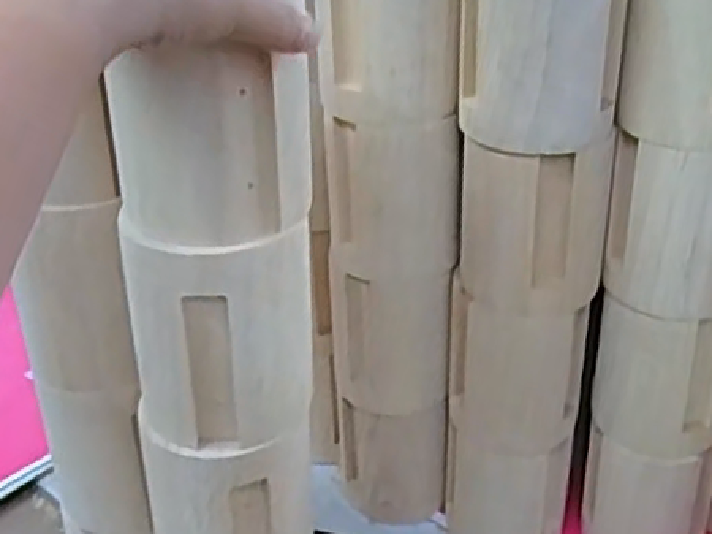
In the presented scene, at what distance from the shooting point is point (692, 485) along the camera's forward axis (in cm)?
55.3

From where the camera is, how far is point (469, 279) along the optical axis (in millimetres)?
523

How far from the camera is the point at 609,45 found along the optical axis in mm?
450

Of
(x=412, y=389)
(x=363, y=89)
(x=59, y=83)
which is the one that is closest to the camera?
(x=59, y=83)

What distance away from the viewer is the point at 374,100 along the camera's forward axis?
18.87 inches

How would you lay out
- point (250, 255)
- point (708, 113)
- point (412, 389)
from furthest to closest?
point (412, 389)
point (708, 113)
point (250, 255)

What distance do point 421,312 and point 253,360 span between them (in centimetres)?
17.4

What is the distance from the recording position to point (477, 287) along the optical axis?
20.05 inches

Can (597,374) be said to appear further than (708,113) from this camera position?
Yes

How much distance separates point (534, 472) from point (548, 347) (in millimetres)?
94

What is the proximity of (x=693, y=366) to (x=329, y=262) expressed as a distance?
222 millimetres

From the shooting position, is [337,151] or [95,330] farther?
[337,151]

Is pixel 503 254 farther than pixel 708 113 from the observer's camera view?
Yes

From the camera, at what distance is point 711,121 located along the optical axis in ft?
1.405

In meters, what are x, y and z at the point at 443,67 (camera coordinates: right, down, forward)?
(0.045, -0.103, 0.470)

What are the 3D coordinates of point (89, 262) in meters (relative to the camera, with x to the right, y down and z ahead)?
(-0.120, -0.002, 0.422)

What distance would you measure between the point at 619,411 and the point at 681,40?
0.225m

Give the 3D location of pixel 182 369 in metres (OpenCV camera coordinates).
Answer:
(-0.074, 0.044, 0.403)

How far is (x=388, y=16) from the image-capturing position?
45.5 cm

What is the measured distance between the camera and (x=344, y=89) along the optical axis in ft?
1.586

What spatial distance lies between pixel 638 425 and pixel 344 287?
0.191m

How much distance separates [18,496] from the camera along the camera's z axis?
2.219ft

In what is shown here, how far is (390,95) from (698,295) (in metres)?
0.194
